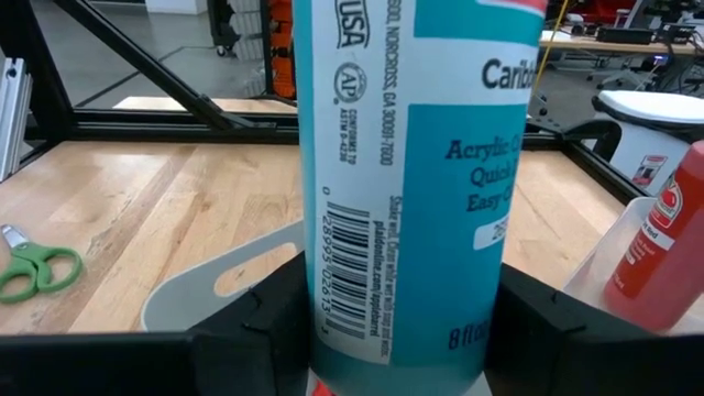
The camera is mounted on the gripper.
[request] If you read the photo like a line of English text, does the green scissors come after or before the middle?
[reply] before
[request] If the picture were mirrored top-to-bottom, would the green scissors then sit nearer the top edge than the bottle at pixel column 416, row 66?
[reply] yes
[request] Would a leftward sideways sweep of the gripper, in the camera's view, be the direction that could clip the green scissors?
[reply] yes
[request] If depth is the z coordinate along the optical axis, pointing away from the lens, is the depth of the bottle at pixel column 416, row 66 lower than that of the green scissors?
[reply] yes
